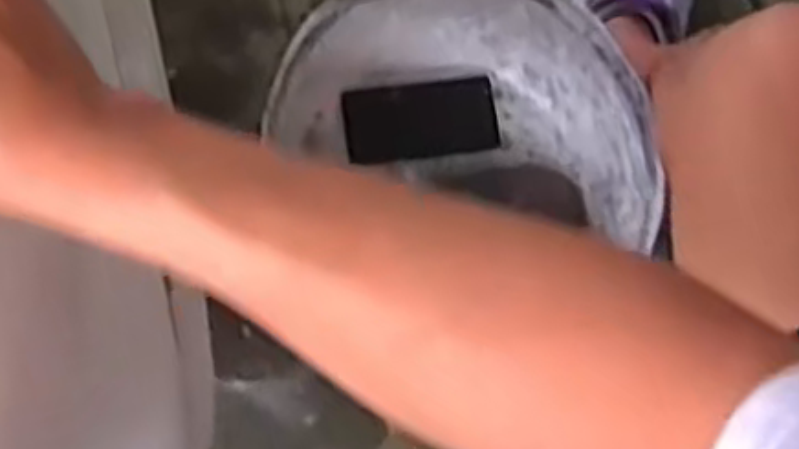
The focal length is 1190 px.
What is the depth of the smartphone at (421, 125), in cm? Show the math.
Edges: (342, 129), (496, 110)
Real size parallel to the image plane: about 13.6 cm
Size in the image = sqrt((496 - 342)^2 + (129 - 110)^2) = 155 px
Depth = focal length * real size / size in the image = 1190 * 13.6 / 155 = 104.4 cm
